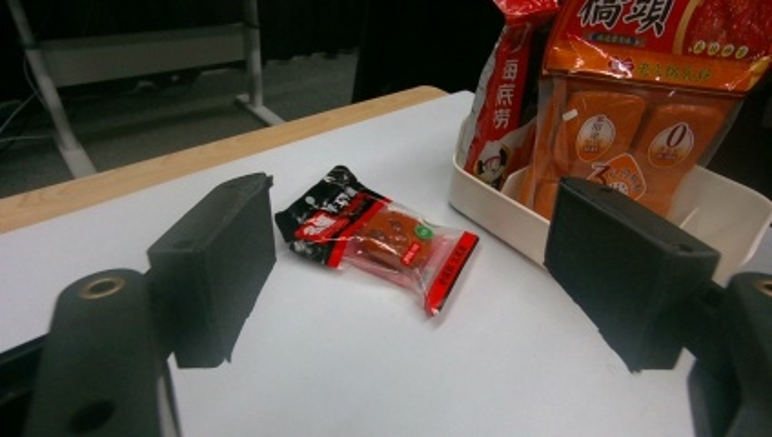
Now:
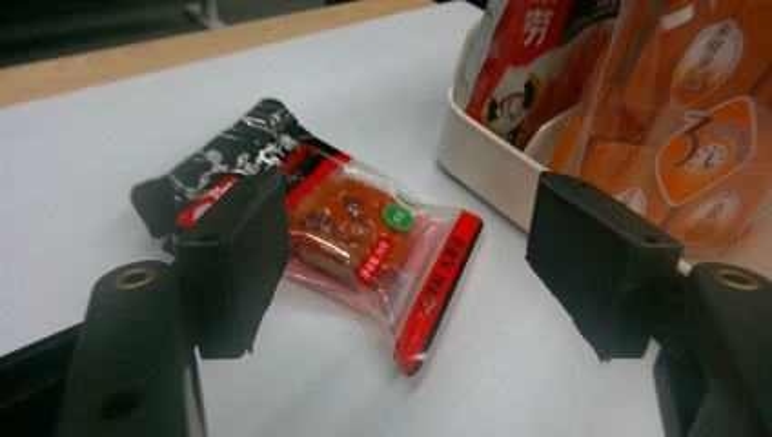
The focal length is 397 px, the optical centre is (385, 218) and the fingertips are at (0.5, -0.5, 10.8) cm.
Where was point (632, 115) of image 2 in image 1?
[560, 167]
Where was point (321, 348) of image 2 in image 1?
[380, 304]
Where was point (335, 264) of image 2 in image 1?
[388, 256]
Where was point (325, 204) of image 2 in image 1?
[379, 225]
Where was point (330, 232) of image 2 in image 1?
[384, 239]
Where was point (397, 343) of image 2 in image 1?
[426, 298]
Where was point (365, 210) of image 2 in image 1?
[403, 228]
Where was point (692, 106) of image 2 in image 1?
[595, 160]
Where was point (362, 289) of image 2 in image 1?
[404, 270]
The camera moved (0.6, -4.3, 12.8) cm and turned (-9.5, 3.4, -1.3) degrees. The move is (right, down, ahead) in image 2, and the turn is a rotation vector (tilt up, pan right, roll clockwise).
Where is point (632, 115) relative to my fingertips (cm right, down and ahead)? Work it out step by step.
Same point in image 1: (560, 167)
Lens distortion: small
With the camera's turn undone = (560, 167) rotated by (9.5, -3.4, 1.3) degrees = (540, 104)
Parallax in x = 540 - 632 = -92 px
Pixels from centre = 540 - 385 = 155 px
Depth = (focal length * move right - pixels from centre * move ahead) / parallax = (397 * 0.6 - 155 * 12.8) / (-92) = (238.2 - 1984) / (-92) = -1745.8 / (-92) = 19.0 cm
Right of the camera ~ 12.0 cm
Down from the camera ~ -5.0 cm
Offset = (right, down, depth) - fingertips = (12.0, -5.0, 19.0) - (0.5, -0.5, 10.8) = (11.5, -4.5, 8.2) cm
Between the fingers? no
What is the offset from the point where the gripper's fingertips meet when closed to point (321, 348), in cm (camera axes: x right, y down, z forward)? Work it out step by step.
Same point in image 1: (380, 304)
Lens distortion: small
With the camera's turn undone = (380, 304) rotated by (9.5, -3.4, 1.3) degrees = (356, 237)
Parallax in y = 237 - 348 = -111 px
Pixels from centre = 237 - 218 = 19 px
Depth = (focal length * move down - pixels from centre * move ahead) / parallax = (397 * (-4.3) - 19 * 12.8) / (-111) = (-1707.1 - 243.2) / (-111) = -1950.3 / (-111) = 17.6 cm
Right of the camera = (x - centre x) * depth / focal length = (321 - 385) * 17.6 / 397 = -2.8 cm
Down from the camera = (y - centre y) * depth / focal length = (348 - 218) * 17.6 / 397 = 5.8 cm
Offset = (right, down, depth) - fingertips = (-2.8, 5.8, 17.6) - (0.5, -0.5, 10.8) = (-3.3, 6.3, 6.8) cm
Between the fingers? no
